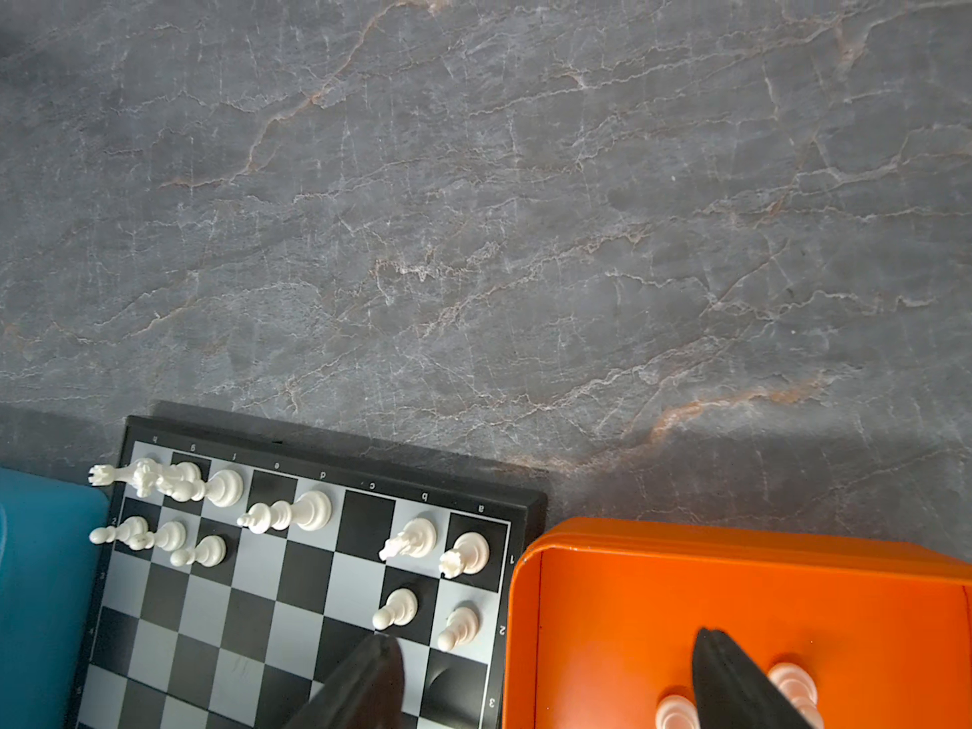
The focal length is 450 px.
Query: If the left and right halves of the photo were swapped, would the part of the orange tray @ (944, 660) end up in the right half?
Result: No.
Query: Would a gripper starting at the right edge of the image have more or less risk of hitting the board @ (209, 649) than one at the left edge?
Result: Less.
